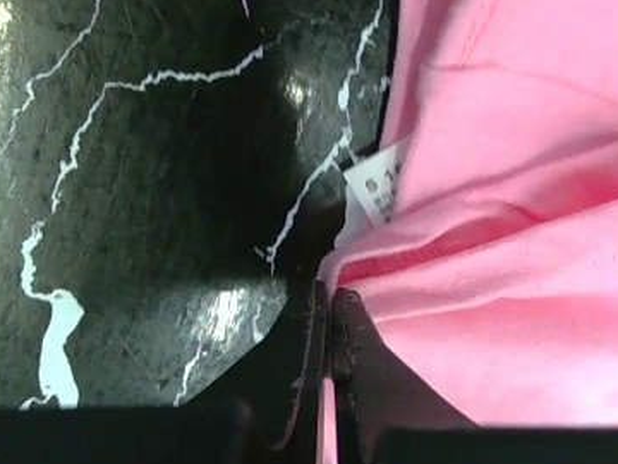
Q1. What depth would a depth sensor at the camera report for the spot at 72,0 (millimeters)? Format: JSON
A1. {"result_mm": 128}

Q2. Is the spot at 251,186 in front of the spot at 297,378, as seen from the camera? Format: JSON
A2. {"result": false}

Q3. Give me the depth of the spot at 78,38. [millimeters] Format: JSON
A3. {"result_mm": 131}

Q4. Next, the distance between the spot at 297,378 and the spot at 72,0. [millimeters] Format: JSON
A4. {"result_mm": 85}

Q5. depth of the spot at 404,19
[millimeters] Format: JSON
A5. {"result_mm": 136}

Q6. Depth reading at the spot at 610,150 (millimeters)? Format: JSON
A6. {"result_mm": 152}

